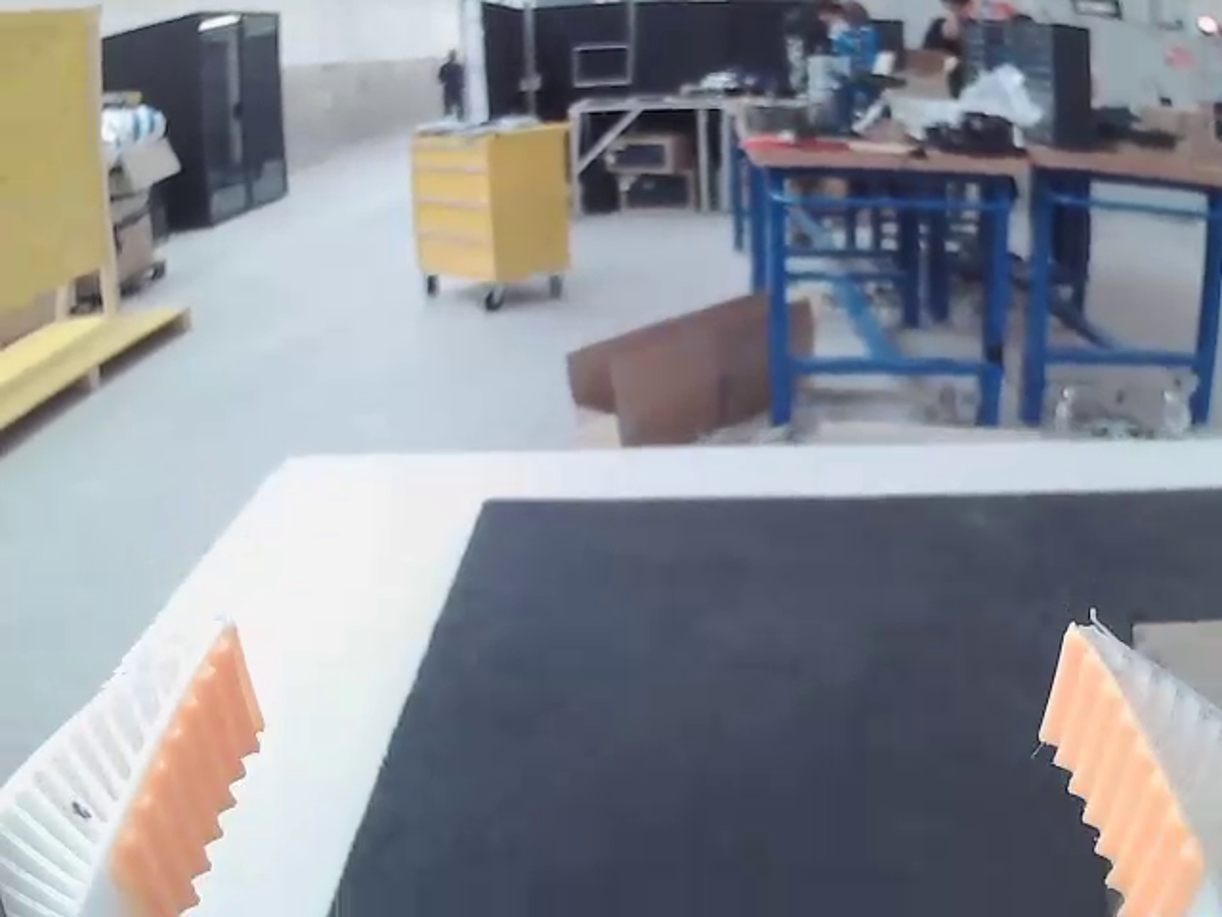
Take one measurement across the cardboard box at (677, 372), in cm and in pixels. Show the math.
True span ≈ 33.9 cm
Opposite edges: (662, 323), (697, 436)
Span in pixels = sqrt((697 - 662)^2 + (436 - 323)^2) = 118 px
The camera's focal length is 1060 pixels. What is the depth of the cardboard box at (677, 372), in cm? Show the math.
Distance from the camera = focal length * true span / span in pixels = 1060 * 33.9 / 118 = 304.5 cm
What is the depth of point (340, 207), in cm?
753.8
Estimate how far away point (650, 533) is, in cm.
90.7
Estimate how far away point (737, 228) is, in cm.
610.6
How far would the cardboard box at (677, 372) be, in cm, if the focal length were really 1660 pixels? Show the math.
Distance from the camera = focal length * true span / span in pixels = 1660 * 33.9 / 118 = 476.9 cm
